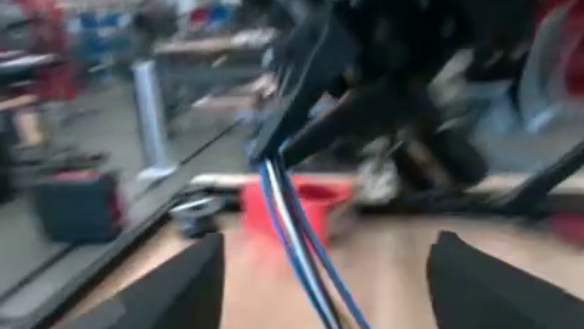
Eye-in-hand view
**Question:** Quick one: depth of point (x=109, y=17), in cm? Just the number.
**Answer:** 452

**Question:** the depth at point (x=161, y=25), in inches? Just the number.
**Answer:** 180

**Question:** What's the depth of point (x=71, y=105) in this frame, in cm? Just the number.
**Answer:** 461

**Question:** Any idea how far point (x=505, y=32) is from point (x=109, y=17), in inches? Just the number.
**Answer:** 193

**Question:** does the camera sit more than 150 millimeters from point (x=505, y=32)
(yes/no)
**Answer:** yes

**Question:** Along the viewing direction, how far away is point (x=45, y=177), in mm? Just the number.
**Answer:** 2698

